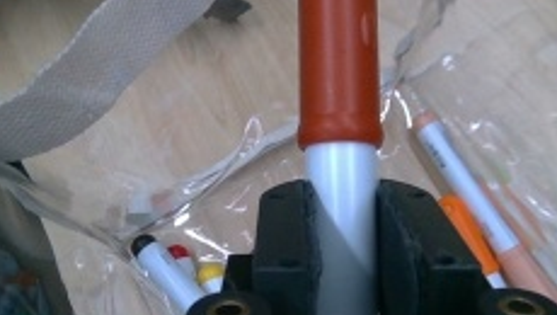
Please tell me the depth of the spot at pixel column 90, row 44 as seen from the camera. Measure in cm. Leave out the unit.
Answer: 15.7
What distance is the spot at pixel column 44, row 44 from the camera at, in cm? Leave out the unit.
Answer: 36.2
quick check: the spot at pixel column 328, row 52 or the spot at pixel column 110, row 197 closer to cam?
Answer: spot at pixel column 328, row 52
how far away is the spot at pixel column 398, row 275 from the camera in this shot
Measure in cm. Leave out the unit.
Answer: 8.4
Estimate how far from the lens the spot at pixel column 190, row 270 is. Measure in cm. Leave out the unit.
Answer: 28.6
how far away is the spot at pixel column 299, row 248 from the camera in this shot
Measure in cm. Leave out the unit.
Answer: 7.9
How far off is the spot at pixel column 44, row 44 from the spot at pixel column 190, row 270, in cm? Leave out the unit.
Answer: 19.0
